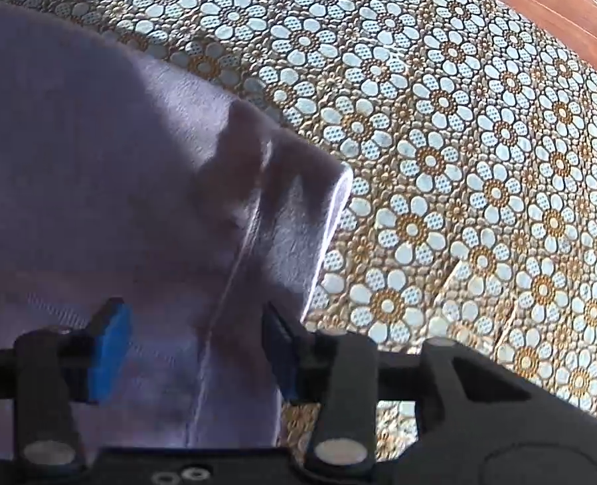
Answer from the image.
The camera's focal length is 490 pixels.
### What's the camera depth reading for the spot at <314, 119>? (Unit: mm) Answer in JSON.
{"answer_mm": 295}

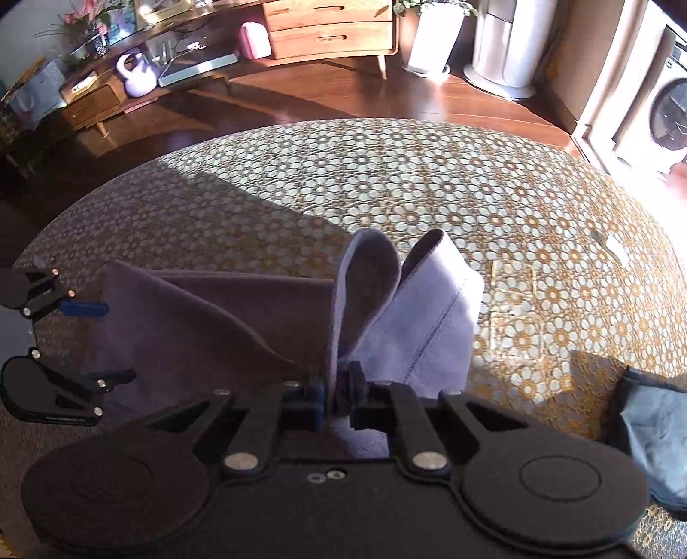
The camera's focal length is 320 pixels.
### What's the camera depth reading for the spot at <303, 107>? (Unit: mm) Answer in JSON.
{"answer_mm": 1189}

